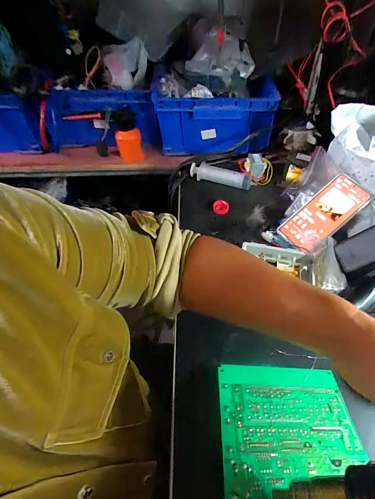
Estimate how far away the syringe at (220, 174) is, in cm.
59.4
